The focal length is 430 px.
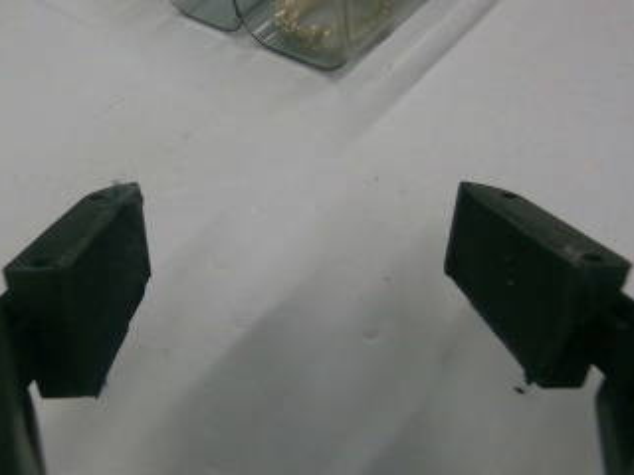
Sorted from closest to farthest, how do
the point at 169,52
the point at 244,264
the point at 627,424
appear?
the point at 627,424 < the point at 244,264 < the point at 169,52

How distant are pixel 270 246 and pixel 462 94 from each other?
0.088 meters

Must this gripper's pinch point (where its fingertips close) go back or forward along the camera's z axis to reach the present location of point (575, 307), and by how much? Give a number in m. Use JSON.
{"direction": "back", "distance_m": 0.032}

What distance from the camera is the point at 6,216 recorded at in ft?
0.514

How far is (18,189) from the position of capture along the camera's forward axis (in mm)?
164

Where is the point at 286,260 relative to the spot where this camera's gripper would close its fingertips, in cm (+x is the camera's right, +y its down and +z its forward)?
(-0.4, 1.1, 2.3)

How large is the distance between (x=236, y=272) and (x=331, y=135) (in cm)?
6.1

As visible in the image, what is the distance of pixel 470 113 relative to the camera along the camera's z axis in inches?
5.97

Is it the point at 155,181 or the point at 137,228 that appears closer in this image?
the point at 137,228

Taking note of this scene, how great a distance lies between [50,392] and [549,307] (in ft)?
0.296

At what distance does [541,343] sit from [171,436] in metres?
0.088

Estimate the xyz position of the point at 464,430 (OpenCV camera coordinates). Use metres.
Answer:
(0.033, 0.044, 0.101)

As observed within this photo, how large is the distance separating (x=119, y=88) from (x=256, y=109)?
0.073m

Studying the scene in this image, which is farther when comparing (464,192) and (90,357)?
(464,192)

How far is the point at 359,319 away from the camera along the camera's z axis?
0.118 meters

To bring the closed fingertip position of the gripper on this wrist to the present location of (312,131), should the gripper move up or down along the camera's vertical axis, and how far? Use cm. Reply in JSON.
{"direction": "up", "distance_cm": 3.4}

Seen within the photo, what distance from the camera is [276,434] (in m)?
0.105

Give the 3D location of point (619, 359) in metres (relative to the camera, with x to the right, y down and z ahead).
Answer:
(0.048, 0.020, 0.074)

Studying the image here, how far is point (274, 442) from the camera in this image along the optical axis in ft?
0.341

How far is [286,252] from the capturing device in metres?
0.132

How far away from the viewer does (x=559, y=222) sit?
8.7 cm

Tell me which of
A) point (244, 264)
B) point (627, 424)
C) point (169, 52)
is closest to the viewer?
point (627, 424)

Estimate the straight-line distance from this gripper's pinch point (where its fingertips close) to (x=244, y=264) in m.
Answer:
0.032

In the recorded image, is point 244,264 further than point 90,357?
Yes

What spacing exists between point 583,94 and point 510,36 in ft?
0.125

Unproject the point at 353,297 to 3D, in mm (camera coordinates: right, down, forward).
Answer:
(10, 17, 121)

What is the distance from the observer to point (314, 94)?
0.552 feet
